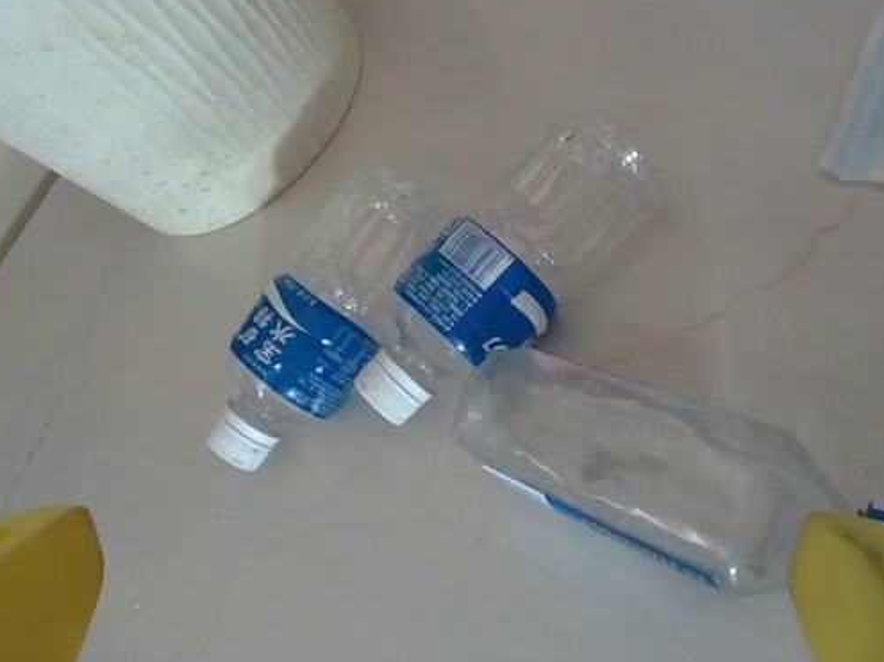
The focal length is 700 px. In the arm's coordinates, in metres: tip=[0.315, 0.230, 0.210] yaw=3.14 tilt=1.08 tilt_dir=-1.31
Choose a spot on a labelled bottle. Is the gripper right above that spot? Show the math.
Labelled bottle: pixel (302, 347)
Going straight down, the gripper lands at: (692, 654)
Error right in the picture ≈ -0.142 m
Error up in the picture ≈ 0.128 m
Picture right, in the arm's axes = (cos(yaw), sin(yaw)) = (cos(3.14), sin(3.14)) = (-1.000, 0.002)
Picture up, in the arm's axes = (-sin(yaw), cos(yaw)) = (-0.002, -1.000)
Move = error right × picture right + error up × picture up = -0.142 × (-1.000, 0.002) + 0.128 × (-0.002, -1.000) = (0.142, -0.128) m
Goal = tip + move = (0.315, 0.230) + (0.142, -0.128) = (0.457, 0.102) m
Length of the move = √(0.142² + (-0.128)²) = 0.191 m
Lined up (within 0.02 m)? 0.191 ≥ 0.02, so no
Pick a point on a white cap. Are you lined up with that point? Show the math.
White cap: pixel (238, 445)
Going straight down, the gripper lands at: (692, 654)
Error right in the picture ≈ -0.188 m
Error up in the picture ≈ 0.093 m
Picture right, in the arm's axes = (cos(yaw), sin(yaw)) = (cos(3.14), sin(3.14)) = (-1.000, 0.002)
Picture up, in the arm's axes = (-sin(yaw), cos(yaw)) = (-0.002, -1.000)
Move = error right × picture right + error up × picture up = -0.188 × (-1.000, 0.002) + 0.093 × (-0.002, -1.000) = (0.188, -0.093) m
Goal = tip + move = (0.315, 0.230) + (0.188, -0.093) = (0.503, 0.137) m
Length of the move = √(0.188² + (-0.093)²) = 0.210 m
Lined up (within 0.02 m)? 0.210 ≥ 0.02, so no
